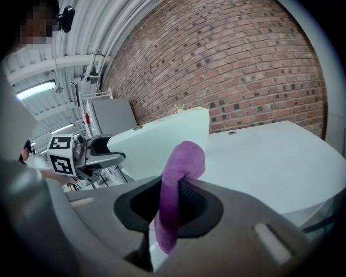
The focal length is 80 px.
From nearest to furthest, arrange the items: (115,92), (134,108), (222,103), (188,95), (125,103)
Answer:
1. (222,103)
2. (188,95)
3. (125,103)
4. (134,108)
5. (115,92)

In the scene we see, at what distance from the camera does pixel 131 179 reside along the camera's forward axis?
92.9cm

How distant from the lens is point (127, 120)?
102.9cm

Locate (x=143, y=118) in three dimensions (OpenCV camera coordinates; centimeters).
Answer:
(-38.8, -24.7, 112.5)

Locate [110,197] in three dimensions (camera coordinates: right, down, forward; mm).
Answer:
(-41, 42, 40)

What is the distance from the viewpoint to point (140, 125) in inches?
47.93

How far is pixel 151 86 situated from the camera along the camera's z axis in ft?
2.786

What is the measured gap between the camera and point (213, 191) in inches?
2.24

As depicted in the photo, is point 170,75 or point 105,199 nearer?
point 105,199

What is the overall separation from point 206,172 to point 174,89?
0.746m

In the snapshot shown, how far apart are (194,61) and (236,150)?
734 millimetres

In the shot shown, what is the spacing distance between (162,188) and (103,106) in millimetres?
1137

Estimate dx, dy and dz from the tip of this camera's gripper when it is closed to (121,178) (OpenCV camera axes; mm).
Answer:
(-596, 478, 749)

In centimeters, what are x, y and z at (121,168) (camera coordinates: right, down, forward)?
(-59.8, 39.2, 85.4)

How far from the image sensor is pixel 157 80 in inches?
31.00

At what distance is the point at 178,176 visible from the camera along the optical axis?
0.092 metres

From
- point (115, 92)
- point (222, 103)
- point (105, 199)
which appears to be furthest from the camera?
point (115, 92)

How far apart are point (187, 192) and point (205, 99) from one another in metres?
0.706

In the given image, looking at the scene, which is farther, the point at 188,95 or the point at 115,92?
the point at 115,92

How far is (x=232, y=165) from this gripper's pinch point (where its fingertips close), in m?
0.295

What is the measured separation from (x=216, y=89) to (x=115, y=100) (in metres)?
1.164

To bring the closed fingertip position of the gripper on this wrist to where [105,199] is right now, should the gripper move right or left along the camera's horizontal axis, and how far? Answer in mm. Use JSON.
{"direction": "left", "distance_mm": 37}

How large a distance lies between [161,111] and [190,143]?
0.843 metres

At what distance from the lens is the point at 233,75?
0.427m

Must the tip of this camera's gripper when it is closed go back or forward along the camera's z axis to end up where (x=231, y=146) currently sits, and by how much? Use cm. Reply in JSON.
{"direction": "forward", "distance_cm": 26.4}

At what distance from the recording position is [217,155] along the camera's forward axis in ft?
1.172

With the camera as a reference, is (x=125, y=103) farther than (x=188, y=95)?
Yes
